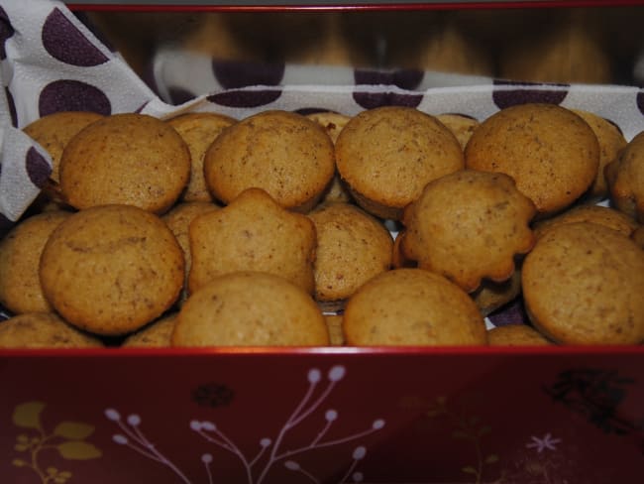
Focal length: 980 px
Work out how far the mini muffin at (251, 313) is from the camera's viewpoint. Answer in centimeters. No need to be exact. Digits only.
31
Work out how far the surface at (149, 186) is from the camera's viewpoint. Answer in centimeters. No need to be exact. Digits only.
37
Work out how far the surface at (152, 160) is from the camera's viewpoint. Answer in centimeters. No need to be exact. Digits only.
37
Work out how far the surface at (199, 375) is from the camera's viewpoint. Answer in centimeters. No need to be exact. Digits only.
30
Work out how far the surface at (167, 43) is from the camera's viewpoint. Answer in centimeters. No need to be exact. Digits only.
42
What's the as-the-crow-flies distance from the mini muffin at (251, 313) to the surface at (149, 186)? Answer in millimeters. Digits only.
81
